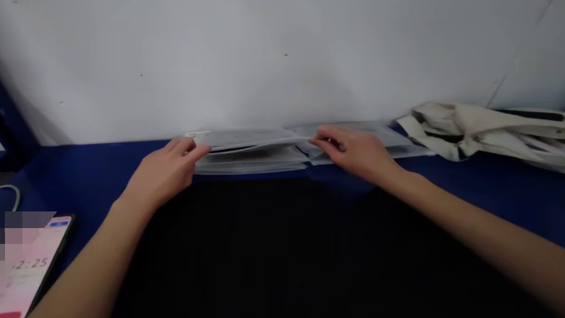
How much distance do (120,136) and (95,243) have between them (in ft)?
0.99

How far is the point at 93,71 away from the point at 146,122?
0.520 ft

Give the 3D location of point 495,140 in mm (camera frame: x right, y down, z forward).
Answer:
(298, -49, 491)

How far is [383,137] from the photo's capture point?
0.53 metres

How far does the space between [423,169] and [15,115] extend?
0.71 m

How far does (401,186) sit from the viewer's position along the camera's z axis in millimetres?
369

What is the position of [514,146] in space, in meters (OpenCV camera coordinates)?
(0.314, -0.037, 0.486)

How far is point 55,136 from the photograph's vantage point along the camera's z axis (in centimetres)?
41.2

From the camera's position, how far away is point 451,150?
1.616ft

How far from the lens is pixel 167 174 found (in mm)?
289

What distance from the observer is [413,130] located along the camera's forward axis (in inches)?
22.18

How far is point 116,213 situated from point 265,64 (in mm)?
354

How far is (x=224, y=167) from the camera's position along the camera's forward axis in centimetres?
42.2

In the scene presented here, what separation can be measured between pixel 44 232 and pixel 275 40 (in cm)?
46.8

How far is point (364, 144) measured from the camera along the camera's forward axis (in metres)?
0.37

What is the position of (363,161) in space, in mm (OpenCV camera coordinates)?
(94, -2, 375)

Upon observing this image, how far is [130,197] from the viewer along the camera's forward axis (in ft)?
0.91
